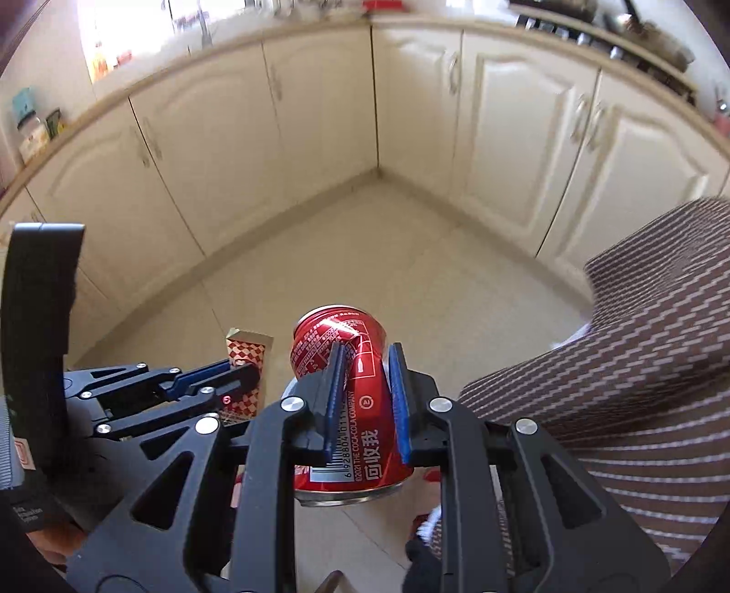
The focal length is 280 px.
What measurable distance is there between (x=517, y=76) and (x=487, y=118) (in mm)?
184

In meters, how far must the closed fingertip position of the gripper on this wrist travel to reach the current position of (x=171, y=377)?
0.127

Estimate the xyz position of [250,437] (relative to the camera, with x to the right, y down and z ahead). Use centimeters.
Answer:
(-3.3, 4.4, 6.6)

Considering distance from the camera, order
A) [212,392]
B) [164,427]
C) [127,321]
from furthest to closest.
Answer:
[127,321]
[212,392]
[164,427]

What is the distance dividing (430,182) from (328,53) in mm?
644

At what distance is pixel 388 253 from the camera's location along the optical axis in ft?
3.331

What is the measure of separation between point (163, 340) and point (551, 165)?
1.391m

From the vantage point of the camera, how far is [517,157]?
69.1 centimetres

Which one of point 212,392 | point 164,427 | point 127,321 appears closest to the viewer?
point 164,427

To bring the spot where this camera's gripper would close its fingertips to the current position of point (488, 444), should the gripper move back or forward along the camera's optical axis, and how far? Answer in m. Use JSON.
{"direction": "back", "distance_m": 0.065}

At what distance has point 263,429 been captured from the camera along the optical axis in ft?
0.214

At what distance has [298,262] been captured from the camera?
1.012 meters

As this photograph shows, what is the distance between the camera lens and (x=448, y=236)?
3.451 ft

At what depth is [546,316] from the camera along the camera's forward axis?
801mm

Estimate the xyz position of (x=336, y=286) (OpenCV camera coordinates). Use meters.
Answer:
(-0.099, 0.018, 0.934)

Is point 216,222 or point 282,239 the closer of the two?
point 216,222

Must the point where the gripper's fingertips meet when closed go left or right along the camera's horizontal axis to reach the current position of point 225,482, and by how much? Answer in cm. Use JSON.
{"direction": "left", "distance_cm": 3.8}

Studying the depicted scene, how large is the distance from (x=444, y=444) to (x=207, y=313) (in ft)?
3.352

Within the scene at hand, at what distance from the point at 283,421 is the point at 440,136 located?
1020mm

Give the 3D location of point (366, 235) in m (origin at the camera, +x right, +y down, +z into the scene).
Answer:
(0.001, -0.176, 1.081)

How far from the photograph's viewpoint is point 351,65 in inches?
32.46

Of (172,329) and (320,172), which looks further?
(320,172)

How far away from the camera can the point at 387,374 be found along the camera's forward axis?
0.112m

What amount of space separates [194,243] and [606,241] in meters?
1.330

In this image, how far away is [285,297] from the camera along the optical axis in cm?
92.0

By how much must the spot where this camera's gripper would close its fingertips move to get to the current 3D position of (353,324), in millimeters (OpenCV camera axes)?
(-7, -16, 6)

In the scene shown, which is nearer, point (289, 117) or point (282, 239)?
point (289, 117)
